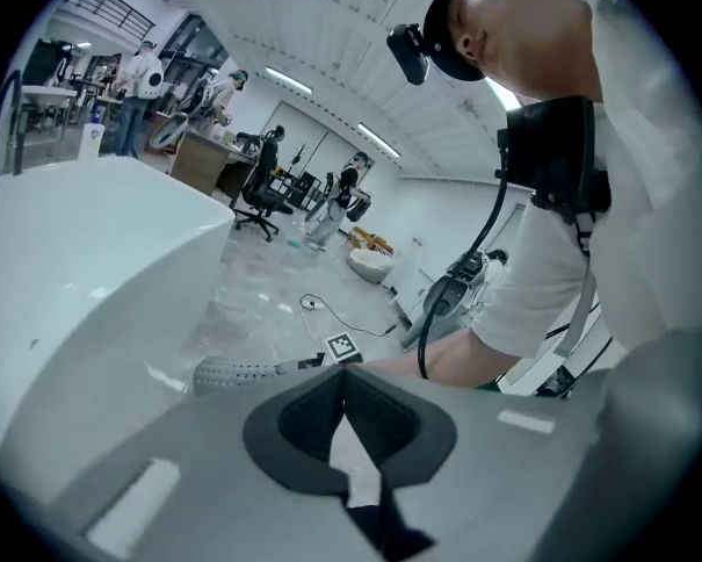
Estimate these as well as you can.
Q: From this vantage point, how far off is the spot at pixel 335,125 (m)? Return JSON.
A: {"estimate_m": 3.59}
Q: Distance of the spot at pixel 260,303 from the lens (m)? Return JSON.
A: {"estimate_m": 1.11}
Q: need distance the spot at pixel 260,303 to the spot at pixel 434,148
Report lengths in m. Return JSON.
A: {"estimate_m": 4.32}
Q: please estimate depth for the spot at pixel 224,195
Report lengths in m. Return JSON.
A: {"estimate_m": 1.78}
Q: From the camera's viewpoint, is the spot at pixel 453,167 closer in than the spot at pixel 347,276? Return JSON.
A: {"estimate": false}
